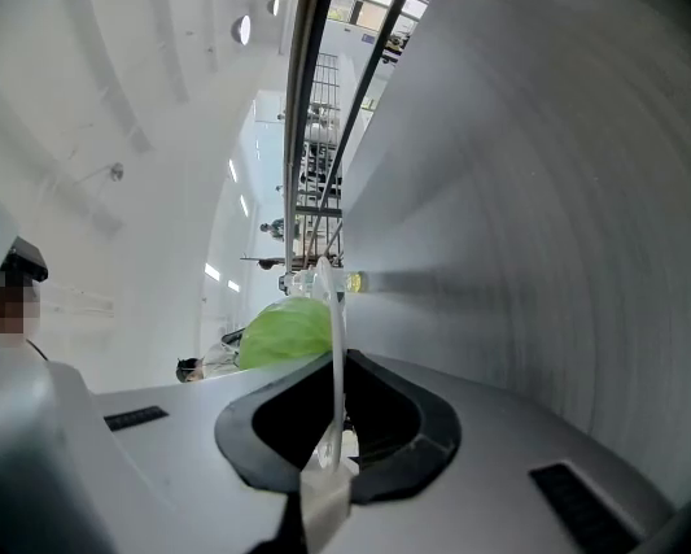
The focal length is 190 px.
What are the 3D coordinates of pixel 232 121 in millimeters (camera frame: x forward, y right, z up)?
(2969, -2319, 3144)

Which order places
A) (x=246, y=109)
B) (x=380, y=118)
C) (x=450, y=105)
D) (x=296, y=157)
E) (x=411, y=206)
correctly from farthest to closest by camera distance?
(x=246, y=109) > (x=296, y=157) > (x=380, y=118) > (x=411, y=206) > (x=450, y=105)

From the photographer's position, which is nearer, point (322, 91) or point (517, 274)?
point (517, 274)

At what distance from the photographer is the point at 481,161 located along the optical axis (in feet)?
0.58

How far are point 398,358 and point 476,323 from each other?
191 millimetres

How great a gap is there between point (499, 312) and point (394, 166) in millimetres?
338

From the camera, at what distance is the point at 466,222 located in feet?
0.69

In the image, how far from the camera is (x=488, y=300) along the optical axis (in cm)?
18.2

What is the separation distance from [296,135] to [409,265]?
61.3 centimetres

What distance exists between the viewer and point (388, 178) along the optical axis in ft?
1.31

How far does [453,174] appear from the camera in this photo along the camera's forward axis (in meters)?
0.22

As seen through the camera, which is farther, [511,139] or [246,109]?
[246,109]

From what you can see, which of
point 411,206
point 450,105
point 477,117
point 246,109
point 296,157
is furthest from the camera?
point 246,109

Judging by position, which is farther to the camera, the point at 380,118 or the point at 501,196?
the point at 380,118

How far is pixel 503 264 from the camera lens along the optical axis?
16.5cm

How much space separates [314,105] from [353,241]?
15.336 ft

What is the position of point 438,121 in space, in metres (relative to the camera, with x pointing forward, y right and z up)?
(0.231, 0.144, 0.236)

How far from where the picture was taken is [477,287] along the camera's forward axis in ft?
0.65

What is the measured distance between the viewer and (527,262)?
0.14 m

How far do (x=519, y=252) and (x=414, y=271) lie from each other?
177 millimetres

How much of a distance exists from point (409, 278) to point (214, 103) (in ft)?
15.85

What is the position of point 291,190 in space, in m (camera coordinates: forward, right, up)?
(0.905, -0.274, 0.433)

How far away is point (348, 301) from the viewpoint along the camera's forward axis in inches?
26.04
